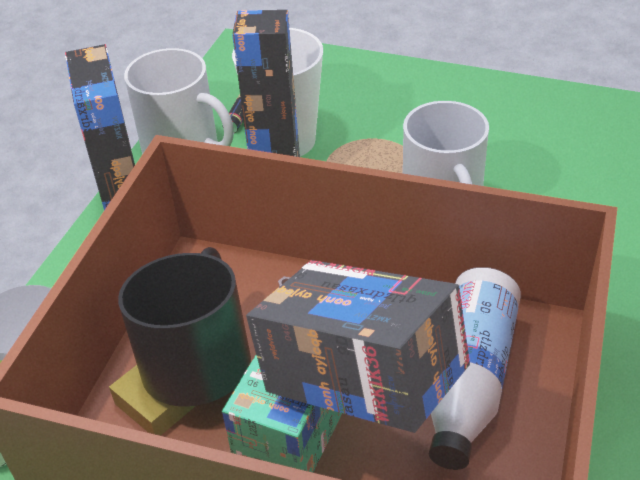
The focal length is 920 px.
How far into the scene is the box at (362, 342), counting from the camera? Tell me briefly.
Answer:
Relative to the camera, the box at (362, 342) sits at a depth of 573 mm.
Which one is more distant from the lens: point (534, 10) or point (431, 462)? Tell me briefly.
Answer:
Of point (534, 10) and point (431, 462), the one farther from the camera is point (534, 10).
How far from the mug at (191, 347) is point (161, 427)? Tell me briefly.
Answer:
The Euclidean distance from point (161, 427) to the mug at (191, 347) measures 93 mm.
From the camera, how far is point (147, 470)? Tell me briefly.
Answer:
Looking through the camera, point (147, 470) is about 619 mm away.
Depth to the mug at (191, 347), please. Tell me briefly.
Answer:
The mug at (191, 347) is at a depth of 680 mm.
